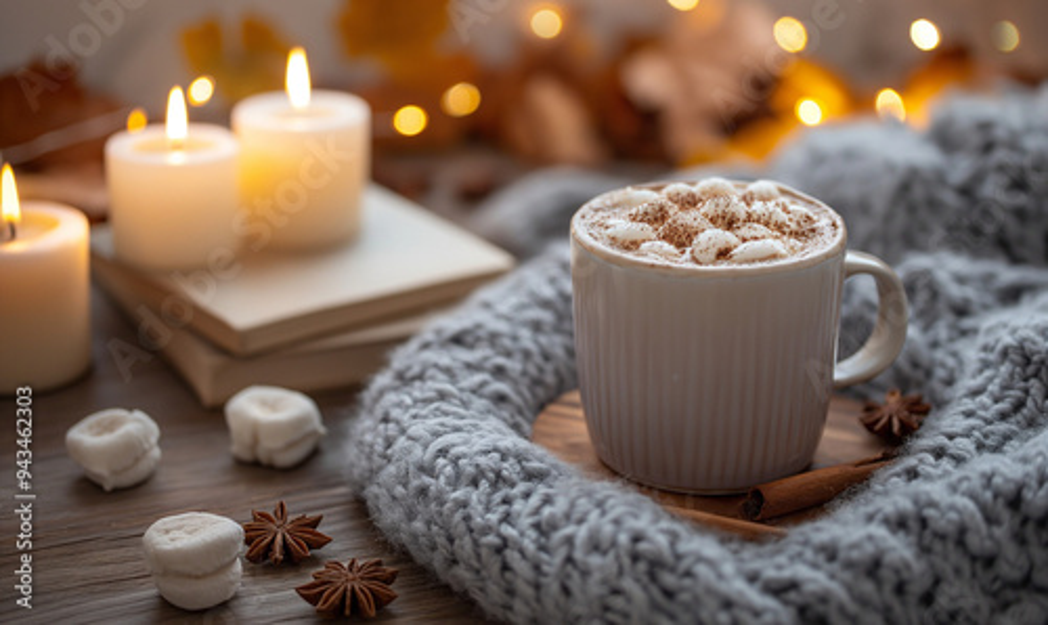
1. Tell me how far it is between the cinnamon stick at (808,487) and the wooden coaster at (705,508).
Just about 34 millimetres.
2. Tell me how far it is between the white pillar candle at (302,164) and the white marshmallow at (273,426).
Just about 150 millimetres.
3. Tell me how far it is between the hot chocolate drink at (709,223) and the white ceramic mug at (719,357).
Just about 48 millimetres.
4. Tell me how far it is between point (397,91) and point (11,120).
Just about 198 millimetres.
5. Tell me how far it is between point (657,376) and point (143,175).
Just about 244 millimetres.
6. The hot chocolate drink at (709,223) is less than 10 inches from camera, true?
no
